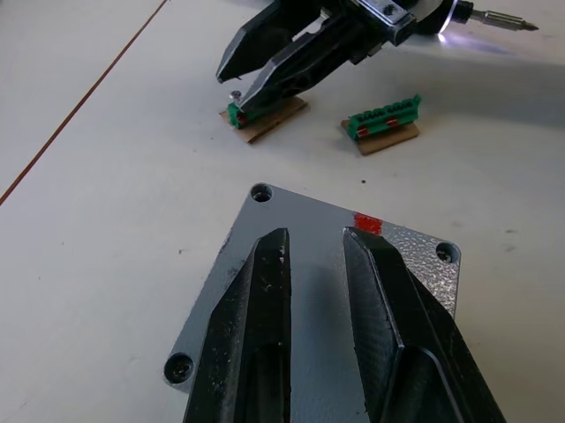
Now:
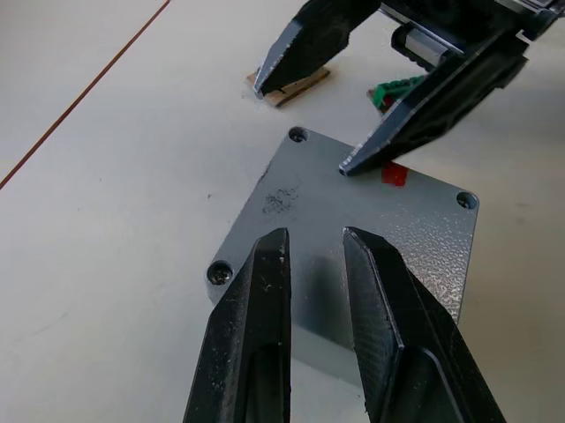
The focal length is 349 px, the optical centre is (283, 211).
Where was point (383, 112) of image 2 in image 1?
[359, 143]
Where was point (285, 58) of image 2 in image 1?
moved
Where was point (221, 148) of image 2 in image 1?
[193, 193]
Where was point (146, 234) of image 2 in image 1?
[117, 293]
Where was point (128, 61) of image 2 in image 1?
[95, 104]
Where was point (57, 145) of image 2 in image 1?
[21, 200]
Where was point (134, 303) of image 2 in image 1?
[104, 371]
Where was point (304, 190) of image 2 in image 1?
hidden
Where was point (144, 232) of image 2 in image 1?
[114, 290]
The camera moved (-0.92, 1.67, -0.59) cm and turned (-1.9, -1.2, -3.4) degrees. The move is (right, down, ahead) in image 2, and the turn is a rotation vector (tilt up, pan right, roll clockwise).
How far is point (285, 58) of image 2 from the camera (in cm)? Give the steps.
In image 1: it moved, so can't triangulate
Depth by eye ~ 14.0 cm
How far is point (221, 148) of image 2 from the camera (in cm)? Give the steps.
In image 1: (193, 193)
Lens distortion: small
Corrected for the turn = (193, 193) rotated by (1.9, 1.2, 3.4) degrees = (202, 176)
Disparity in y = 176 - 148 = 28 px
Pixels from centre = 176 - 211 = -35 px
Depth = (focal length * move down - pixels from centre * move ahead) / disparity = (349 * 1.67 - (-35) * (-0.59)) / 28 = (582.83 - 20.65) / 28 = 562.18 / 28 = 20.1 cm
